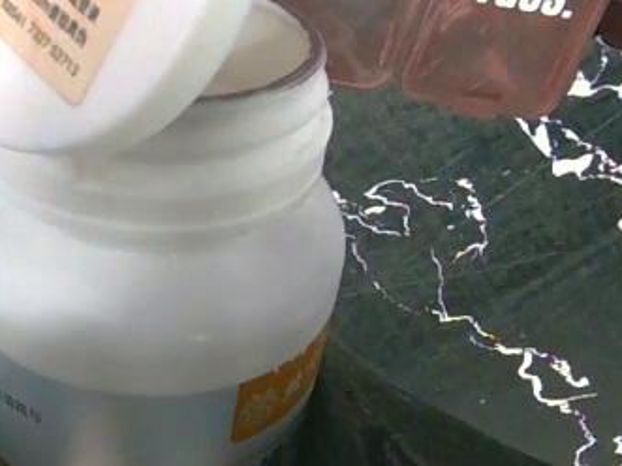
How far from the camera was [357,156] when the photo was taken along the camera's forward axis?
0.535 feet

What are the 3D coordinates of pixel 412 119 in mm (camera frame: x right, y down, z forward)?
(18, -22, 162)

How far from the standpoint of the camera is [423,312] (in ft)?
0.624

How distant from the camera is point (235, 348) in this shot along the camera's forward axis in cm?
8.6

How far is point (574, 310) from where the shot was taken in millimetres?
200

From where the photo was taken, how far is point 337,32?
0.404 feet

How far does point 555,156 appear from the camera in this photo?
174 millimetres

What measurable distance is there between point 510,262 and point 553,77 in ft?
0.193

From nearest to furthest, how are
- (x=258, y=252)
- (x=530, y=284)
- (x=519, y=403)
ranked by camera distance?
(x=258, y=252), (x=530, y=284), (x=519, y=403)

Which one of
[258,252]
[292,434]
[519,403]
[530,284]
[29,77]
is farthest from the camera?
[519,403]

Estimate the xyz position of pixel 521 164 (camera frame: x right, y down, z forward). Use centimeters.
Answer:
(4.1, -1.4, 17.4)

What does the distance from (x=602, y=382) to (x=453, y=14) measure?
123mm

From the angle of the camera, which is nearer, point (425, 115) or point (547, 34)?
point (547, 34)

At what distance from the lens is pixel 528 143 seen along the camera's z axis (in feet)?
0.562

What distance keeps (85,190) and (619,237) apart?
144mm

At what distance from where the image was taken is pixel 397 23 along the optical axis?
4.91 inches

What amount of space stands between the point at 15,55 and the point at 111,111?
1.1cm

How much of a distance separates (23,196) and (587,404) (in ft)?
0.581

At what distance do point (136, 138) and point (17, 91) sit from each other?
1.1cm

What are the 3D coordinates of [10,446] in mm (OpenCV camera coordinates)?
(-37, 26, 94)

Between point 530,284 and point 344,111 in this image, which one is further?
point 530,284

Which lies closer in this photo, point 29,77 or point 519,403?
point 29,77

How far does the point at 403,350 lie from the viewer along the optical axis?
195 millimetres
